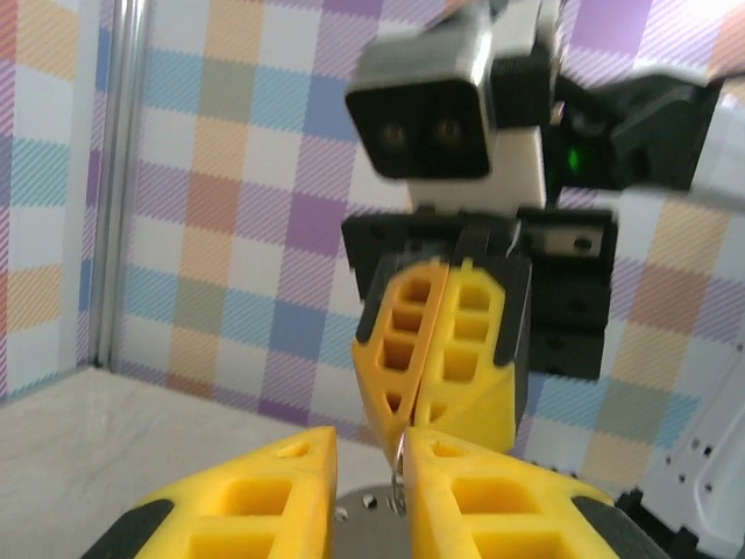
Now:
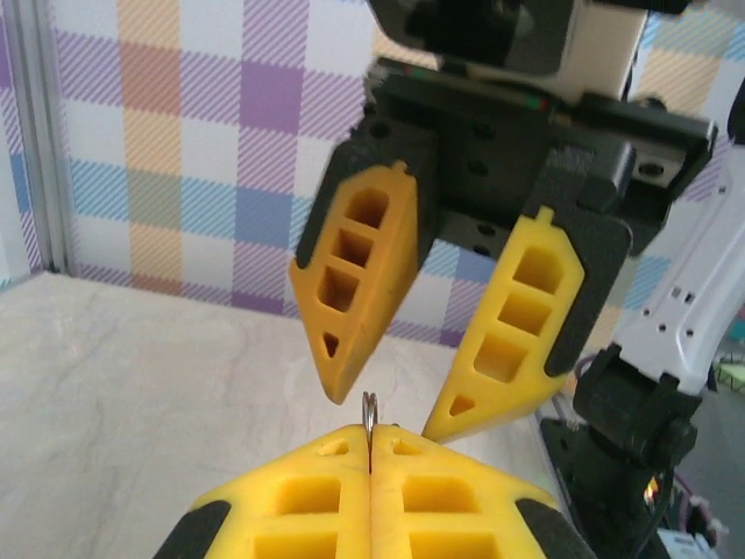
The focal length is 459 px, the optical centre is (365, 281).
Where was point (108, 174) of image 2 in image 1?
[162, 280]
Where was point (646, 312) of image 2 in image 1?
[668, 460]
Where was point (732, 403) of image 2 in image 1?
out of view
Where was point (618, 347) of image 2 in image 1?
[640, 493]
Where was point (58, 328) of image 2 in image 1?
[94, 425]
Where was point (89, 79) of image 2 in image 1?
[160, 200]
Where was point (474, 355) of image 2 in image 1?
moved
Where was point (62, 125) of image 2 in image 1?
[130, 236]
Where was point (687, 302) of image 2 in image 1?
[706, 455]
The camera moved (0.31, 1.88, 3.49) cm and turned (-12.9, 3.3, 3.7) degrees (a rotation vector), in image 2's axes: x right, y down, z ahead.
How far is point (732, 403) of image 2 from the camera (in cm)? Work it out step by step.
Match in image 1: out of view, so can't triangulate
Estimated depth ≈ 62.9 cm
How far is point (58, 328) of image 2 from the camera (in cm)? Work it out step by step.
Match in image 1: (94, 425)
Lens distortion: small
Corrected for the turn = (94, 425) rotated by (12.9, -3.3, -3.7) degrees = (78, 338)
Parallax in x = 78 - 58 = 20 px
Pixels from centre = 78 - 365 = -287 px
Depth = (focal length * move right - pixels from centre * move ahead) / parallax = (459 * 0.31 - (-287) * 3.49) / 20 = (142.29 - (-1001.63)) / 20 = 1143.92 / 20 = 57.2 cm
